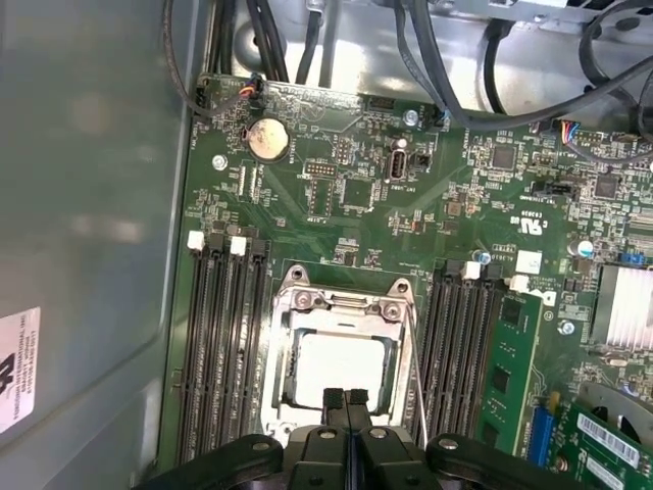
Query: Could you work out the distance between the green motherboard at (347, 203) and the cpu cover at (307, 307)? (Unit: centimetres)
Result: 5.7
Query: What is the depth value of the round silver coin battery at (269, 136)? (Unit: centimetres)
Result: 20.1
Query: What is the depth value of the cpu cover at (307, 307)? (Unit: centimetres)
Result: 20.6
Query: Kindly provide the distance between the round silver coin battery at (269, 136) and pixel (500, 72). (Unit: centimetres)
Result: 13.2
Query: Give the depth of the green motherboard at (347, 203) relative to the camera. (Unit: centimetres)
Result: 21.0
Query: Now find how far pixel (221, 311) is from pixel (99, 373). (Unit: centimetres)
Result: 7.1
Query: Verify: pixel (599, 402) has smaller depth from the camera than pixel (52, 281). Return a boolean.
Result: False
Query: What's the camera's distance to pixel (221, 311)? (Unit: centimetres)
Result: 21.0
